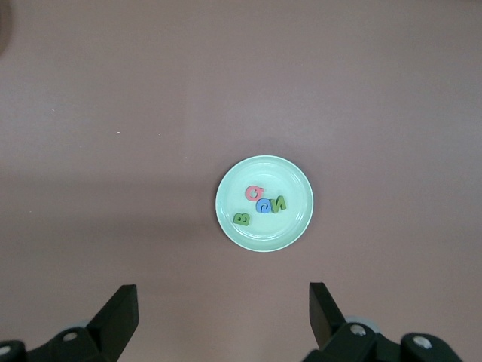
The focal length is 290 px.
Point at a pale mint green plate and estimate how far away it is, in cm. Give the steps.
Location: (263, 235)
Edge pixels: (215, 203), (312, 203)
Size in pixels = 312 - 215 = 97 px
True size ≈ 19.7 cm
Distance = focal length × true size / size in pixels = 290 × 19.7 / 97 = 58.9 cm
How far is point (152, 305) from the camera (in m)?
0.62
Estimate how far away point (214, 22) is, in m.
0.57
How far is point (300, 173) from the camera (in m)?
0.59
